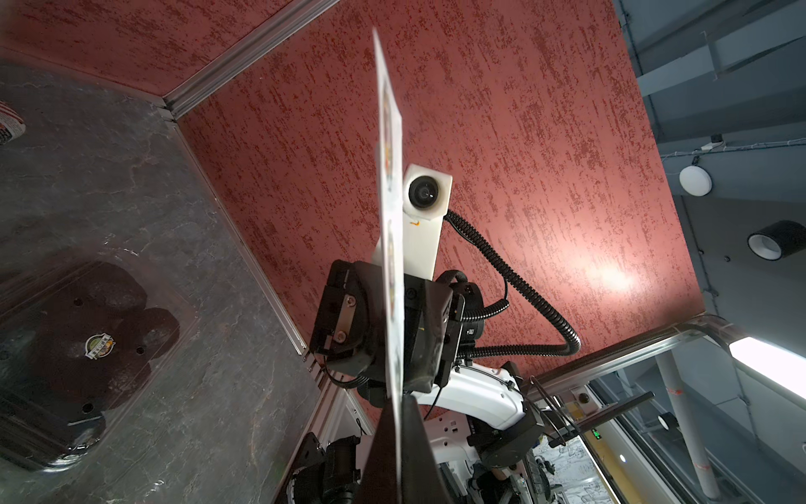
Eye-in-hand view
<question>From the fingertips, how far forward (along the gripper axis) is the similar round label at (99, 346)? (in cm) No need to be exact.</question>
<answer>14 cm</answer>
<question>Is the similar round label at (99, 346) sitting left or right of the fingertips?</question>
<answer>Left</answer>
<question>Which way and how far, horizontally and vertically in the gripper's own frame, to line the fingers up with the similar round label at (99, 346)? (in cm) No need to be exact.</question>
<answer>Left by 29 cm / down by 12 cm</answer>
